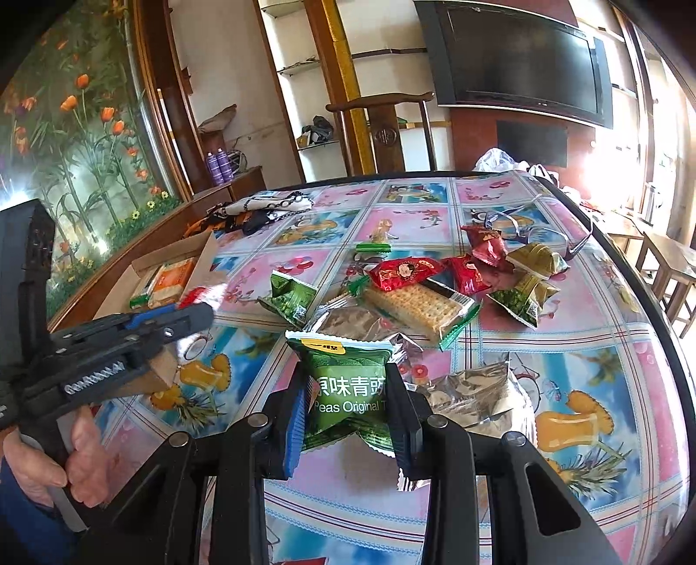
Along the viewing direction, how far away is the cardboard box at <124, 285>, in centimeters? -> It's roughly 37.4 cm from the lens.
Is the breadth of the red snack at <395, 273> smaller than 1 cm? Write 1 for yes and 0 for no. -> 0
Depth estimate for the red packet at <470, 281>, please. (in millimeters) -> About 223 mm from the camera.
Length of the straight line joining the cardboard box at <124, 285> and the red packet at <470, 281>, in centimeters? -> Roughly 54.5 cm.
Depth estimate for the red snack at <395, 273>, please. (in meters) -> I'd estimate 0.219 m.
